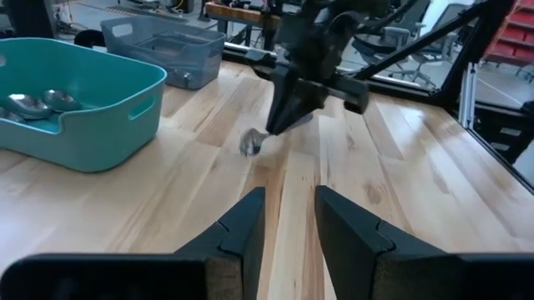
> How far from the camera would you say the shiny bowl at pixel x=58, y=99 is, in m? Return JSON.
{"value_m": 0.350}
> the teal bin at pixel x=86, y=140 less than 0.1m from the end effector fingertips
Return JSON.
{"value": false}
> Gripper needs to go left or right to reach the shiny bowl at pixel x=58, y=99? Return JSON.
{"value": "left"}
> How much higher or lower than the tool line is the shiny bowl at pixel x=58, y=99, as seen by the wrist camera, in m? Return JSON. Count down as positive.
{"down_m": -0.001}
